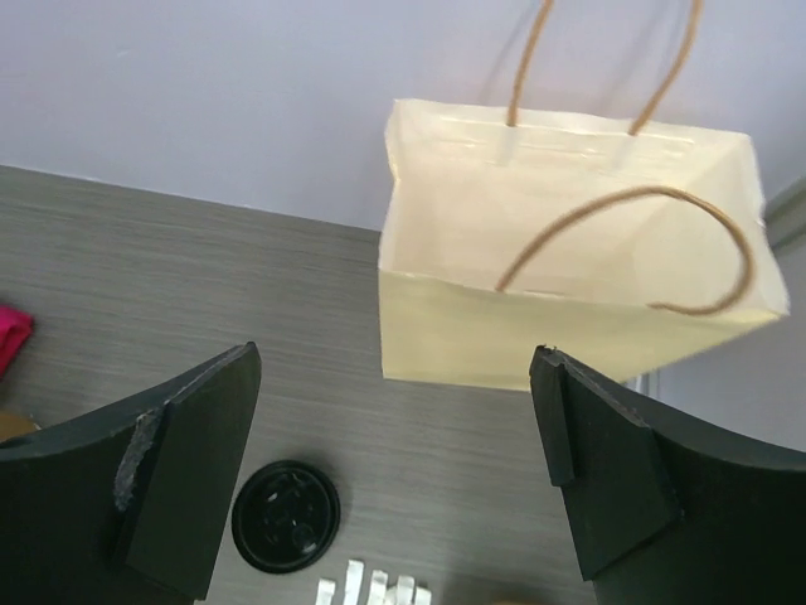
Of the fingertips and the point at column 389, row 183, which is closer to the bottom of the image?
The fingertips.
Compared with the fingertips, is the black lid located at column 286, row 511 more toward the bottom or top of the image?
Bottom.
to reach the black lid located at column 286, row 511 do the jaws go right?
Nope.
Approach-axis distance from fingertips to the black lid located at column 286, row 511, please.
0.053 m.
